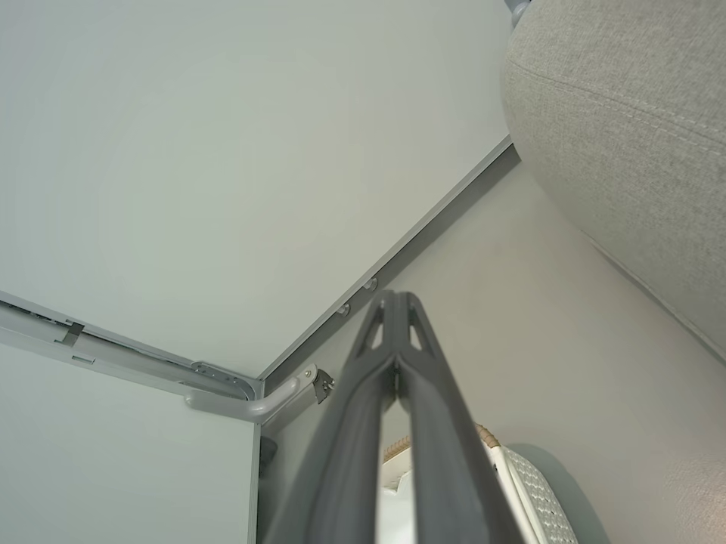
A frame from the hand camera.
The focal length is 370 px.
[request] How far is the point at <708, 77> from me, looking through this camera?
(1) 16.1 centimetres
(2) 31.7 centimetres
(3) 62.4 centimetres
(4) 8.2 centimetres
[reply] (1)
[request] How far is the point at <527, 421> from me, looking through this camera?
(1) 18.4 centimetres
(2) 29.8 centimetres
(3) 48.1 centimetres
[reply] (3)
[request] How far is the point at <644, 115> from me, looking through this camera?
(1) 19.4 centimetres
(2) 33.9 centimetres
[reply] (1)
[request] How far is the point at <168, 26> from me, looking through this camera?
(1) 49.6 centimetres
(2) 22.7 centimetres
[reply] (1)
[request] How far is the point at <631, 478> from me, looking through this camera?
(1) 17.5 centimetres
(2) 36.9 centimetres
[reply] (2)
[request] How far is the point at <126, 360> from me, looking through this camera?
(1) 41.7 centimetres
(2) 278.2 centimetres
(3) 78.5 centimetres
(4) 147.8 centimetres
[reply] (3)
